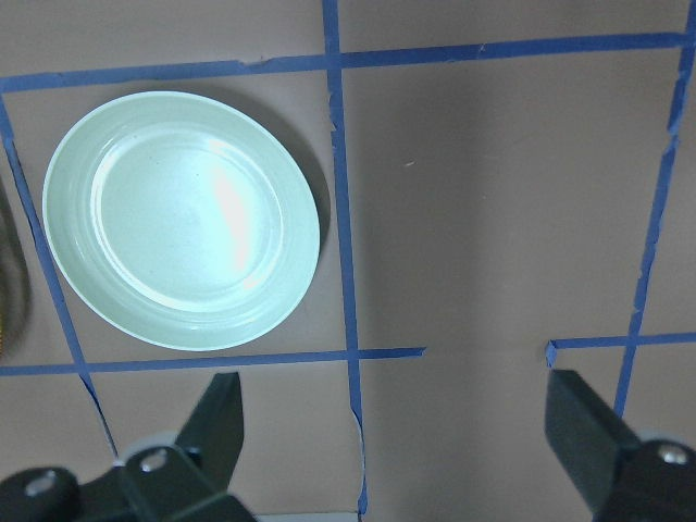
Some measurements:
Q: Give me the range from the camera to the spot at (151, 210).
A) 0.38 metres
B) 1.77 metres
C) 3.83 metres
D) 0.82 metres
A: A) 0.38 metres
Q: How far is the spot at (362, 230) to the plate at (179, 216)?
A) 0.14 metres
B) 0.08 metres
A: A) 0.14 metres
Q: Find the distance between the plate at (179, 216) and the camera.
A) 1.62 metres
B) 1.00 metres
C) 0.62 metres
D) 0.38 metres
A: D) 0.38 metres
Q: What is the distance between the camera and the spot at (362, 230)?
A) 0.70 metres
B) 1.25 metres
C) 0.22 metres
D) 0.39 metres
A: D) 0.39 metres
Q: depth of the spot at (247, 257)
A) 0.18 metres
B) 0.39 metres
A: B) 0.39 metres
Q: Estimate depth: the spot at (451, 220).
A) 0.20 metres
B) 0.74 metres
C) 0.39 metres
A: C) 0.39 metres
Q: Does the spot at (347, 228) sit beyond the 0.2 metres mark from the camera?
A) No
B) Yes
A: B) Yes
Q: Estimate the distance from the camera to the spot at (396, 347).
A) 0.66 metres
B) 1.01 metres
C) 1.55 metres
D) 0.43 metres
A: D) 0.43 metres
